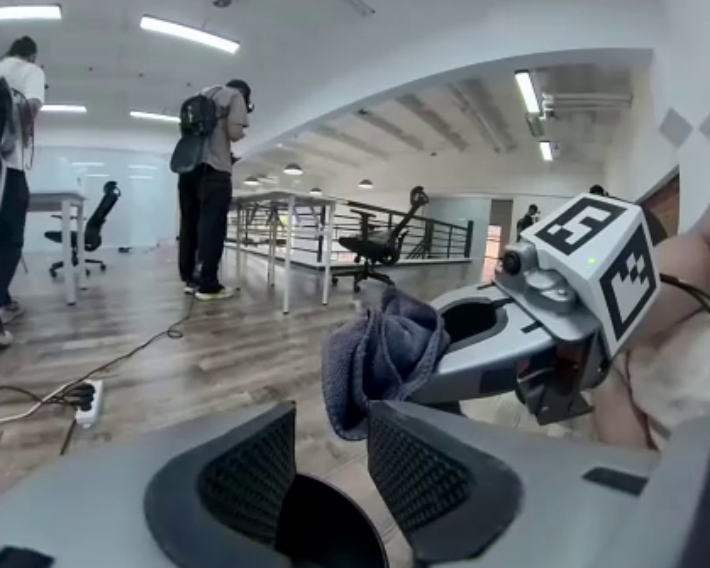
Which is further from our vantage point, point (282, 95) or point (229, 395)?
point (282, 95)

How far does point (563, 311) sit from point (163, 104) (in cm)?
566.6

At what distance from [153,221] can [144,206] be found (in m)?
0.334

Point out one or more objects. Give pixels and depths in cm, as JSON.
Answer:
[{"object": "cloth", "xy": [378, 350], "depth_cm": 13.4}]

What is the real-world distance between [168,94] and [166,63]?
789 mm

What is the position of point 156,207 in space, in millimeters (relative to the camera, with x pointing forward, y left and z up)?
(3926, 3742, 1463)

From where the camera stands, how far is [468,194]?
4.552 m

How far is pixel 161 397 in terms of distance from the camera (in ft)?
2.107

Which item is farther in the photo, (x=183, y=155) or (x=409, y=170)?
(x=409, y=170)

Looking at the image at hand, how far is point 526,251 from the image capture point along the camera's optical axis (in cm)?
16.1

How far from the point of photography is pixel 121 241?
11.582ft

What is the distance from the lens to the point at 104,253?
3163 millimetres

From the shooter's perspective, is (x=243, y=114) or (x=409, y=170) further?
(x=409, y=170)

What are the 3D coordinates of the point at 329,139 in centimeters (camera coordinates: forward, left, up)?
(438.7, 43.9, 270.6)

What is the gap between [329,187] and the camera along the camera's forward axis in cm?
493.4

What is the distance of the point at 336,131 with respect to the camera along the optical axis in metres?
4.147

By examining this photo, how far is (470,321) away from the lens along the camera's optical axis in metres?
0.198

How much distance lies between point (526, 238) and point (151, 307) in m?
1.867
